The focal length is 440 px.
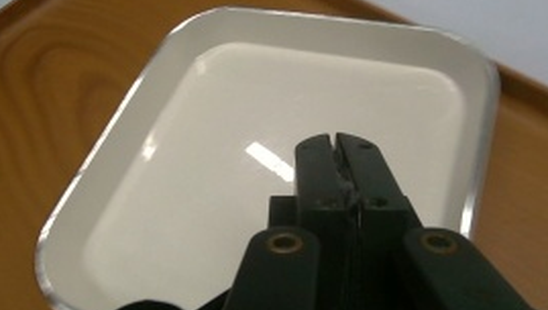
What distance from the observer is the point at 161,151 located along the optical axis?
8.07 inches

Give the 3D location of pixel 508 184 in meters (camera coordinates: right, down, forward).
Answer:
(0.086, 0.011, 0.158)

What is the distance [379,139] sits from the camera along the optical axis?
180mm

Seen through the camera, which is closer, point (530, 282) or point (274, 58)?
point (530, 282)

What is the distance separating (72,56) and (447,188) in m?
0.215

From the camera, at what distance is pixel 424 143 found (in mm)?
173

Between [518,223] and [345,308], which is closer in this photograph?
[345,308]

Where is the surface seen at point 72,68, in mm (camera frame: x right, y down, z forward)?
(-113, -49, 252)

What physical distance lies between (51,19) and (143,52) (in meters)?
0.084

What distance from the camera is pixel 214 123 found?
0.205 meters

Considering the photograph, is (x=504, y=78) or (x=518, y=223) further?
(x=504, y=78)

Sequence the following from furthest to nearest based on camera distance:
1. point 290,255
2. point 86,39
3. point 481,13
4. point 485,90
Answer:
1. point 86,39
2. point 481,13
3. point 485,90
4. point 290,255

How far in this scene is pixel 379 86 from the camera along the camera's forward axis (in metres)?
0.193

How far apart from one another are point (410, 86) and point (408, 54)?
1.7cm

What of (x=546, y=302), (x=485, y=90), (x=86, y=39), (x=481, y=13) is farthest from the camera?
(x=86, y=39)

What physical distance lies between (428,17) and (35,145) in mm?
206

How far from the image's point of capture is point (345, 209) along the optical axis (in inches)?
3.05

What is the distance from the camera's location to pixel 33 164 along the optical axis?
222 mm

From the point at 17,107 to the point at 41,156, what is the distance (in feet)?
0.144

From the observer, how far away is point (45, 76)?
0.254 meters

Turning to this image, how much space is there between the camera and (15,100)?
25.0 centimetres

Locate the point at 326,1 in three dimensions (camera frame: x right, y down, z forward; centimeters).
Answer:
(2.7, -7.9, 22.4)

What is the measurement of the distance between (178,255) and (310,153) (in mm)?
100
